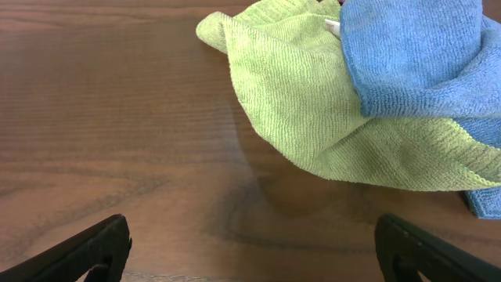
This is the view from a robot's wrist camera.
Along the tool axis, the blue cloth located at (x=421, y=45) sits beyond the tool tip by 10.9 cm.
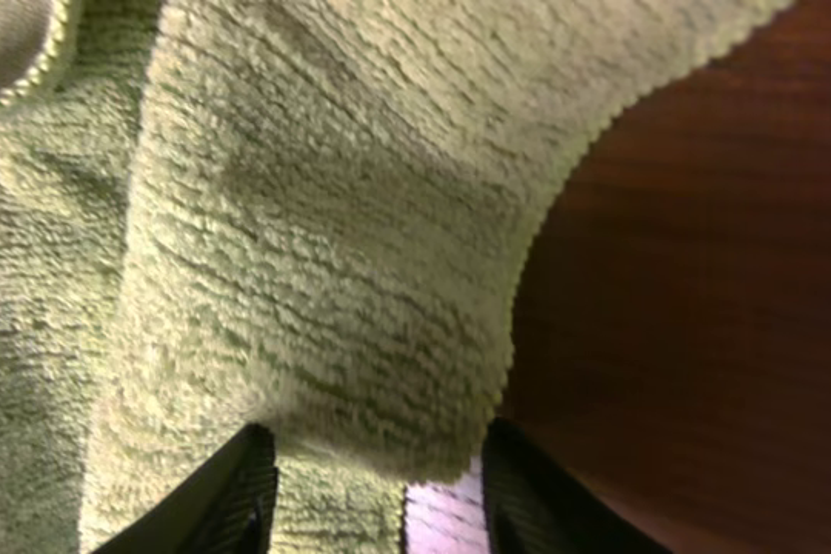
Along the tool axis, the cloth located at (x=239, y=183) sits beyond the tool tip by 1.4 cm.
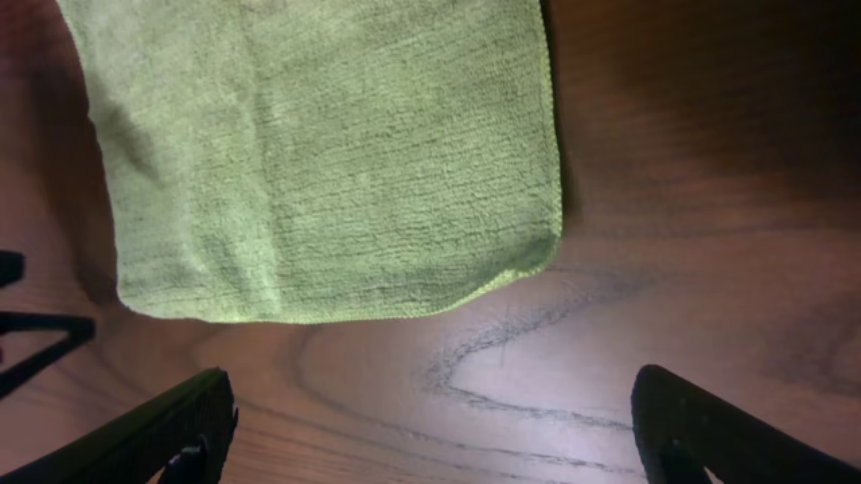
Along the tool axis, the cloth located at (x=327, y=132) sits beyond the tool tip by 14.7 cm.
